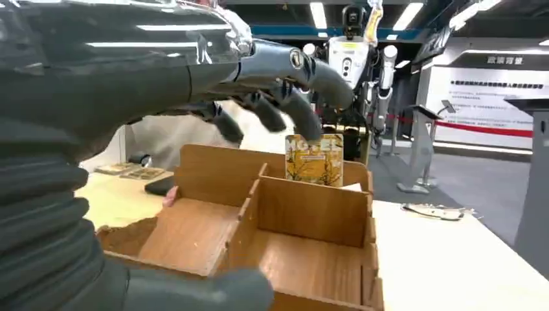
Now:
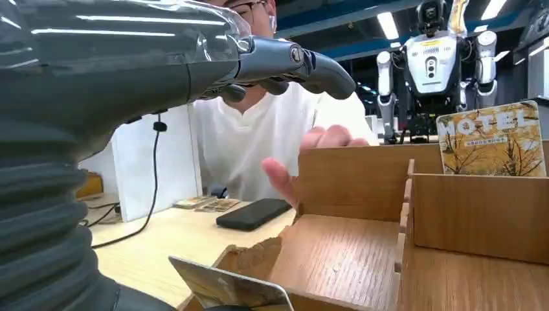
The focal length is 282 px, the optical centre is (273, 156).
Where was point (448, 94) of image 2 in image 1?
[356, 93]
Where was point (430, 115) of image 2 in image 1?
[340, 109]
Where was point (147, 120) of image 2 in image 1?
hidden
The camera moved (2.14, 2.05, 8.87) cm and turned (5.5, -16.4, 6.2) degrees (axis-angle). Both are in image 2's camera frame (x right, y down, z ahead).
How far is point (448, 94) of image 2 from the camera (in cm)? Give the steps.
In image 1: (356, 93)
Lens distortion: small
Without the rotation = (356, 93) rotated by (-5.5, 16.4, -6.2) degrees = (445, 100)
Disparity in y = 100 - 94 = 6 px, too small to triangulate
Estimated depth ≈ 172.0 cm
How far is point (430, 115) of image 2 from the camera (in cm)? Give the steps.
In image 1: (340, 109)
Lens distortion: small
Without the rotation = (340, 109) rotated by (-5.5, 16.4, -6.2) degrees = (428, 120)
Disparity in y = 120 - 115 = 5 px, too small to triangulate
Estimated depth ≈ 183.2 cm
